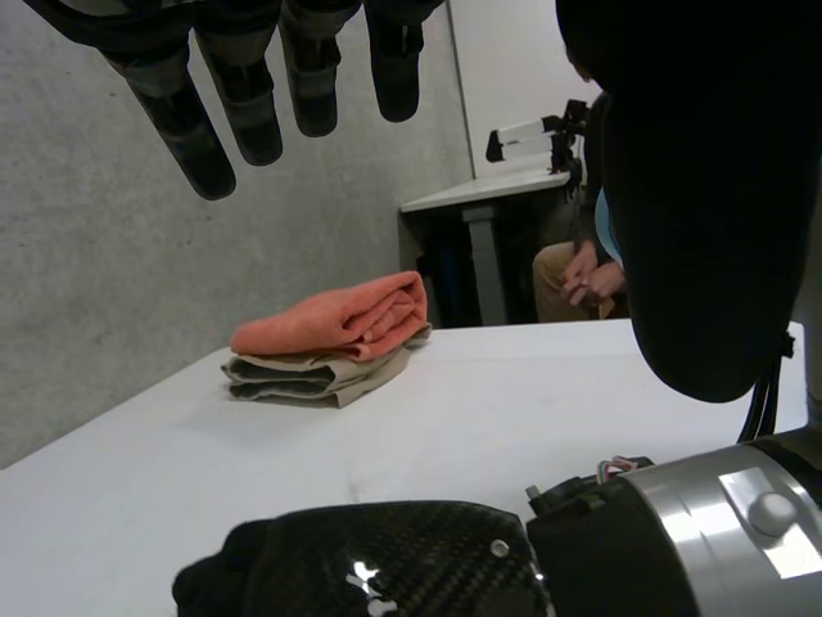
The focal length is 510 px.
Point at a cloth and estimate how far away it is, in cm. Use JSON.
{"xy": [326, 379], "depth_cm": 59.9}
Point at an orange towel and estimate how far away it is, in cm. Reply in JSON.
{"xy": [361, 321], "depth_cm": 60.5}
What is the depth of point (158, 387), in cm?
82.1
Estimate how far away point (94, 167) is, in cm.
76.8
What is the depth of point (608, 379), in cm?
53.8
